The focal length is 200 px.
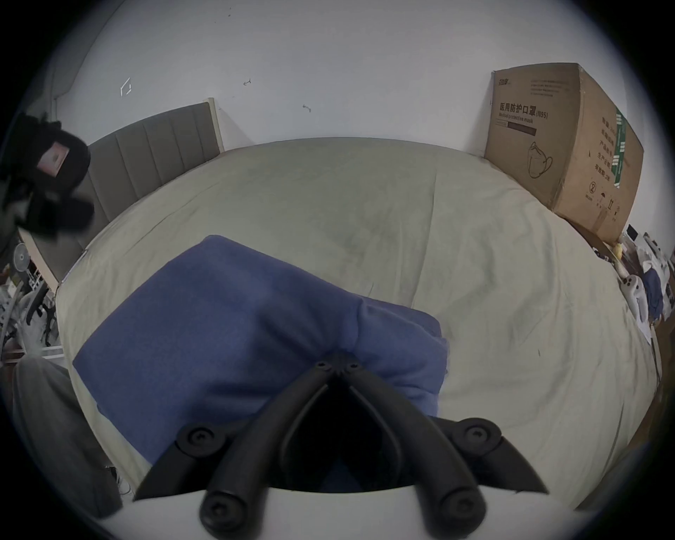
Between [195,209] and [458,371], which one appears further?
[195,209]

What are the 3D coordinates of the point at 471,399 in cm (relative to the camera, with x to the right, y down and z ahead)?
(9.0, 8.6, 9.5)

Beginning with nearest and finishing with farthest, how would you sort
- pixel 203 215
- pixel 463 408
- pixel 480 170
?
pixel 463 408 < pixel 203 215 < pixel 480 170

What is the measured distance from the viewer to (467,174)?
0.428 m

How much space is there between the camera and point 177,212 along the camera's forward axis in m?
0.324

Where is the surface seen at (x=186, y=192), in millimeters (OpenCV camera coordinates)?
(-406, -210, 416)

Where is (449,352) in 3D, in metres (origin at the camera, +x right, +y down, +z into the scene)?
(0.081, 0.059, 0.122)

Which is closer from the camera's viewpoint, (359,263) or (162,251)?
(359,263)

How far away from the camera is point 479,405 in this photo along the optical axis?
91mm

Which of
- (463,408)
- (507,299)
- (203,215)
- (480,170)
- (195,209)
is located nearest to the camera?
(463,408)

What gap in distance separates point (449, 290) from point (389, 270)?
59mm

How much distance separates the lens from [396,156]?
1.662 ft

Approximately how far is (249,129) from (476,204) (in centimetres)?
119.4

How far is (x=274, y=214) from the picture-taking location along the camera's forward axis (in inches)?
10.52

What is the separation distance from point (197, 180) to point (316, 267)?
1.942 ft

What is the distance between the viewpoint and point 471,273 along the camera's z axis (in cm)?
17.3

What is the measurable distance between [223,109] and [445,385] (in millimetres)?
1457

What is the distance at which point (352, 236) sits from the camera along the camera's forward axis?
0.724ft

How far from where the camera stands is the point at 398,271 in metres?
0.180

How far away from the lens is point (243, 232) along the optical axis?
239mm

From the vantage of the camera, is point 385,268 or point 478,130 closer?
point 385,268

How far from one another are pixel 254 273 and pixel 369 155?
1.676 feet

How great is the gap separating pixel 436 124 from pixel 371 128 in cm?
32.3
